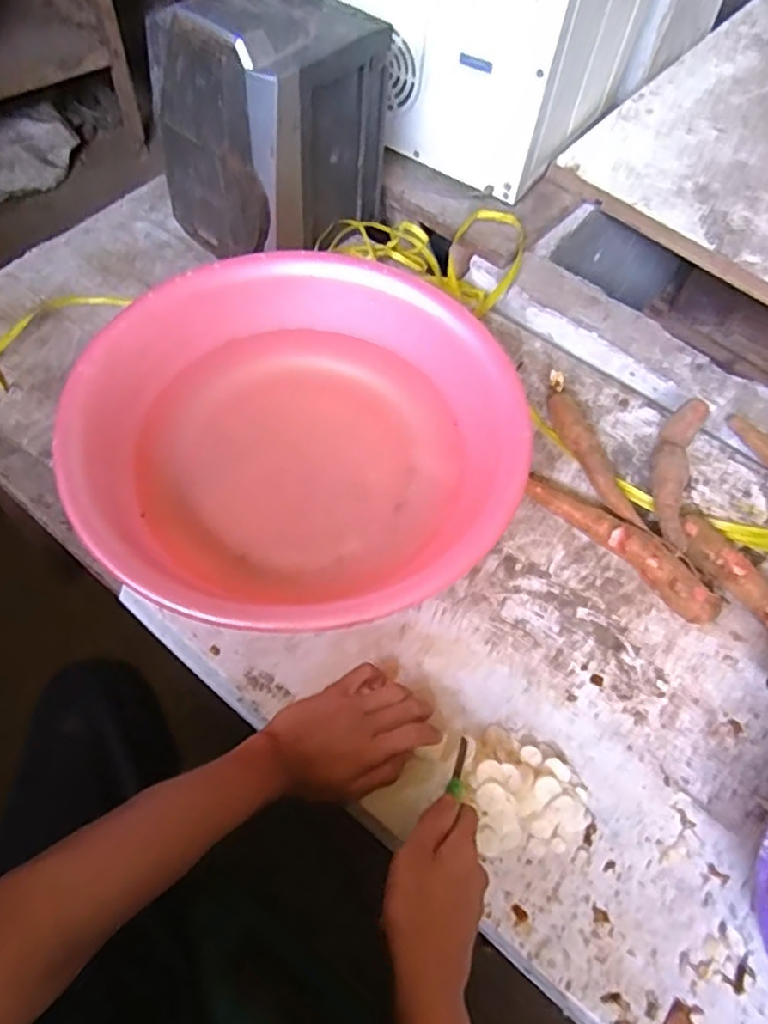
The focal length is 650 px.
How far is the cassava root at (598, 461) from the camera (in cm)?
69.3
